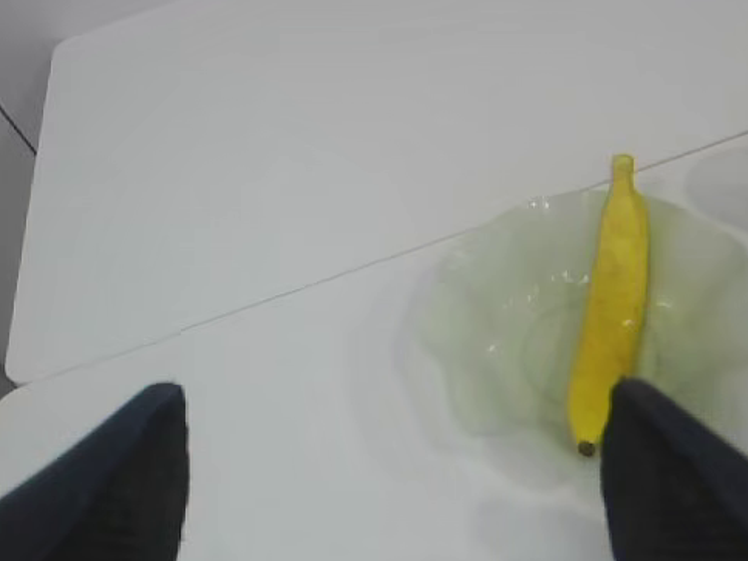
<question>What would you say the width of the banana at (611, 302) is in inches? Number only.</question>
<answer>1.5</answer>
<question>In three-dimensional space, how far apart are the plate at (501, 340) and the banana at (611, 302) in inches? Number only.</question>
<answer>3.3</answer>
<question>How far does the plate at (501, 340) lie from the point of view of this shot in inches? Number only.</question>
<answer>21.8</answer>
